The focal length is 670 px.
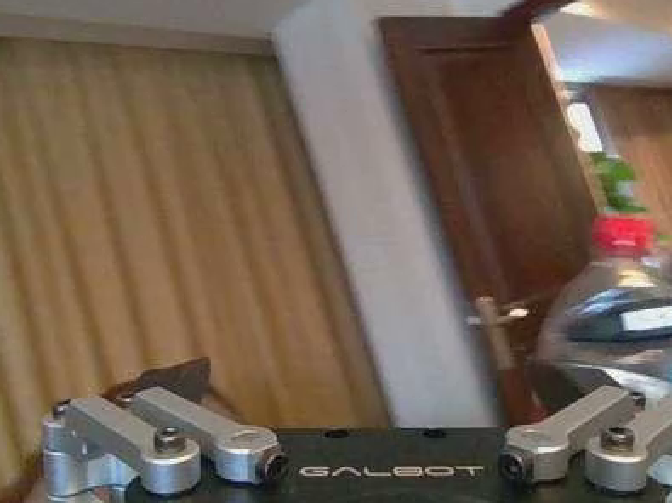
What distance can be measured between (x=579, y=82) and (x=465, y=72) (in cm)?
62.6

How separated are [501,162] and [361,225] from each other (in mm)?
551

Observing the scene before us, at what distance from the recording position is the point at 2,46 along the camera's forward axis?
230.7cm

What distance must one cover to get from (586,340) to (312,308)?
256.2 centimetres

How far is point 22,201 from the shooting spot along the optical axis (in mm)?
2221

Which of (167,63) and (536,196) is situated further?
(167,63)

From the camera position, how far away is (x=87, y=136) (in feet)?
8.002

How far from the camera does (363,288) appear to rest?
251.7 centimetres

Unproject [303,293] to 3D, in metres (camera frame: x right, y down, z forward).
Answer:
(-0.139, 0.177, 2.913)

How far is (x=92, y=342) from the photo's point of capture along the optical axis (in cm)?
226.1

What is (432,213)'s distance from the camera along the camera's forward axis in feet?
7.342

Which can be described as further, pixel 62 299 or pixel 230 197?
pixel 230 197

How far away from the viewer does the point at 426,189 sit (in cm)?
224.6

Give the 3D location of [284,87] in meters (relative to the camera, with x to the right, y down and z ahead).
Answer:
(-0.243, -0.786, 3.168)

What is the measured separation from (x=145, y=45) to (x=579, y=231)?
184.4cm

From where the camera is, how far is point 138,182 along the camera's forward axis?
2.529m

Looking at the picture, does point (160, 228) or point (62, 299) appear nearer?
point (62, 299)

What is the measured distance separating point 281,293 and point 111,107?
3.325 ft

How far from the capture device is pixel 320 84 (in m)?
2.514

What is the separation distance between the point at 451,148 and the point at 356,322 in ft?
3.317

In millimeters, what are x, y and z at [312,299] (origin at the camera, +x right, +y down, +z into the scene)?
(-102, 207, 2922)
